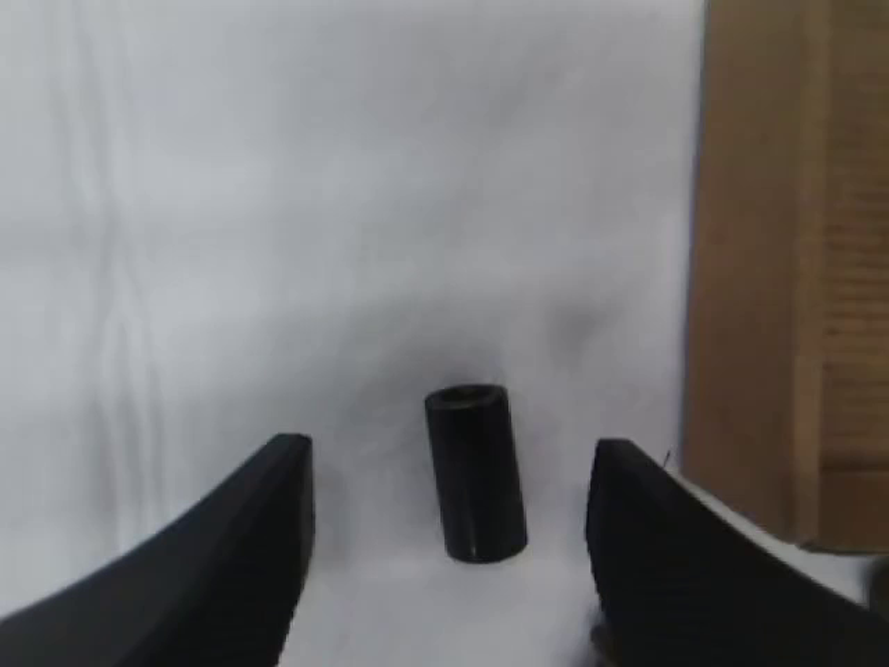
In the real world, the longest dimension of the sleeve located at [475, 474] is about 38mm.
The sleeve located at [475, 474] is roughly 19mm across.
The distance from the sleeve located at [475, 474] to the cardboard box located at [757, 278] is 70mm.
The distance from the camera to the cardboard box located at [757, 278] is 135mm.
